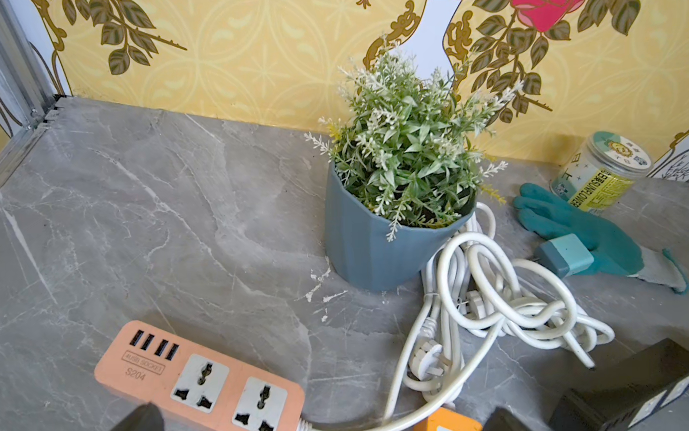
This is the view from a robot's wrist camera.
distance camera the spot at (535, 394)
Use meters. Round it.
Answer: Its depth is about 0.33 m.
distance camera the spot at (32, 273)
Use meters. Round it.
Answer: Its depth is about 0.29 m.
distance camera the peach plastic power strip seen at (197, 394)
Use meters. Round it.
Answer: Its depth is about 0.24 m.
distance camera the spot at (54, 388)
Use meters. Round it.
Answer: Its depth is about 0.24 m.
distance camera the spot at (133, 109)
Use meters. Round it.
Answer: Its depth is about 0.47 m.
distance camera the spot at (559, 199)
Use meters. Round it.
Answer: Its depth is about 0.50 m.
